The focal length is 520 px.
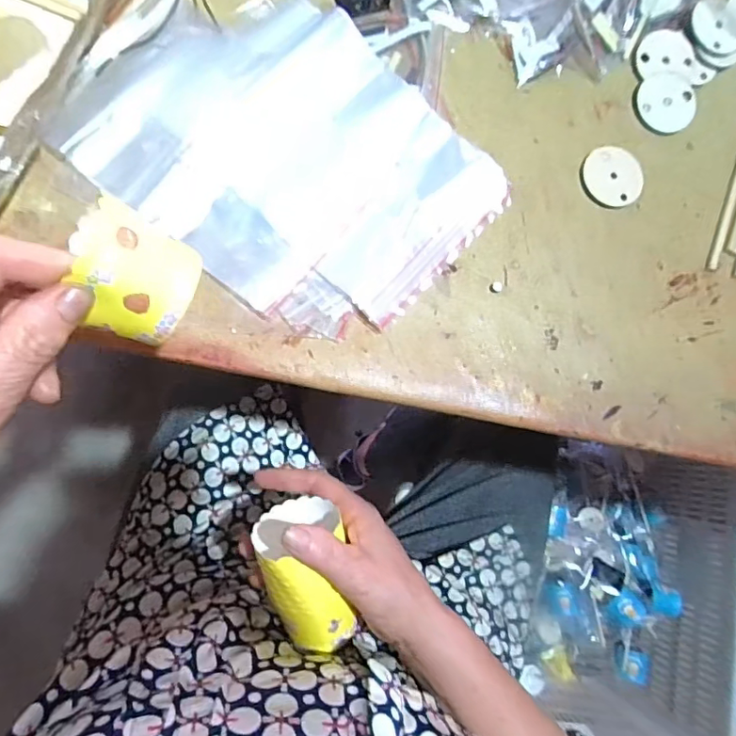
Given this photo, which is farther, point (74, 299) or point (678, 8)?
point (678, 8)

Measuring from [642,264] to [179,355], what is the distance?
12.14 inches

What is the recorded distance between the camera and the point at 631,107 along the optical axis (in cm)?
36.3

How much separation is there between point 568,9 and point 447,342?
0.794 ft

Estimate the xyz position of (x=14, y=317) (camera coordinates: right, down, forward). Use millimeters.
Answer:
(-133, -19, 197)

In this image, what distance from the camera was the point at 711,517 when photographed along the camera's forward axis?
82.8 cm

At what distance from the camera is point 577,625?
87.6cm

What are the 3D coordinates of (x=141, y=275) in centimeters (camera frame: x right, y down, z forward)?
(-9.6, -3.9, 22.1)

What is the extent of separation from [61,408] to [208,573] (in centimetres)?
69.3

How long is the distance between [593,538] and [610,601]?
99mm

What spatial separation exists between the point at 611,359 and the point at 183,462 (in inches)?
14.68

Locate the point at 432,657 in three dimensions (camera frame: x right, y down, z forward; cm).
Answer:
(4.1, 18.2, 33.0)

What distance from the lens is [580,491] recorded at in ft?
3.048

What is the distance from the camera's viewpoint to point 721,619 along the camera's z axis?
0.765 m

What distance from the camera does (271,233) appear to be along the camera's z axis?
0.322m

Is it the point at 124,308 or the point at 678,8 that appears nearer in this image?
the point at 124,308

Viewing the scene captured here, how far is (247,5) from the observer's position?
13.43 inches

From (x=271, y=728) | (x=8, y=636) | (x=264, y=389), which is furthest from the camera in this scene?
(x=8, y=636)

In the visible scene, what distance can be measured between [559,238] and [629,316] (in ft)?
0.233

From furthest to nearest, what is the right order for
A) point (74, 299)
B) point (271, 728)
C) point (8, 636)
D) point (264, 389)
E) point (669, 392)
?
1. point (8, 636)
2. point (264, 389)
3. point (669, 392)
4. point (271, 728)
5. point (74, 299)

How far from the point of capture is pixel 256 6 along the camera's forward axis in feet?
1.119

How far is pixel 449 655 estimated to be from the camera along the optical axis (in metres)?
0.329

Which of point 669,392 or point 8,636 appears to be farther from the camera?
point 8,636
